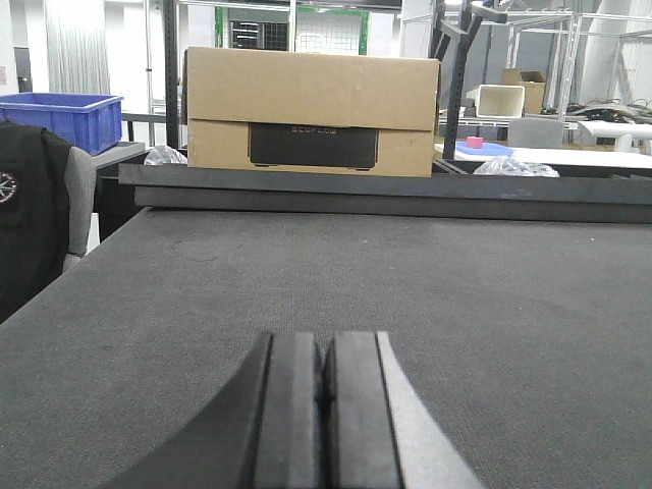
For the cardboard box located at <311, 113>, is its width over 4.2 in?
yes
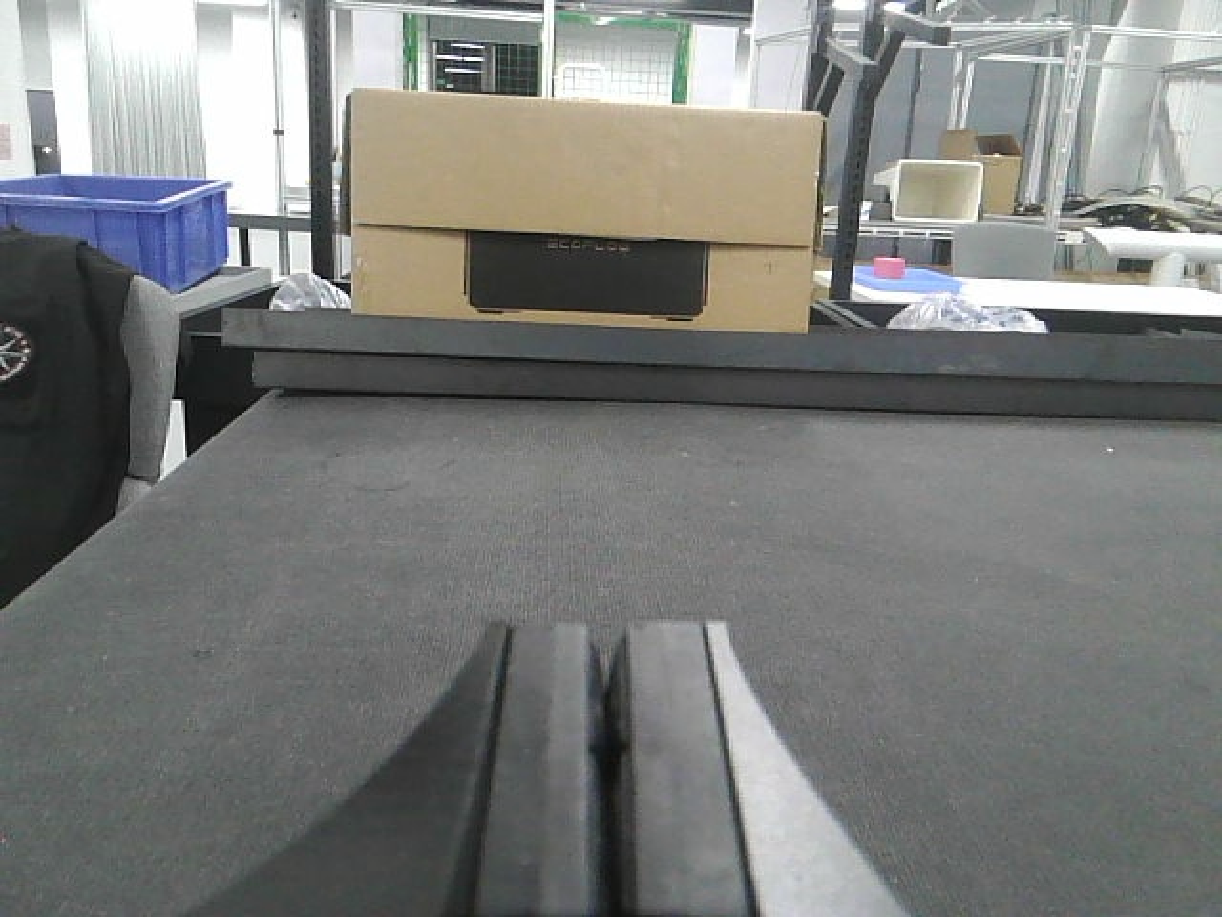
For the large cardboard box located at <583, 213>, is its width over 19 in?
no
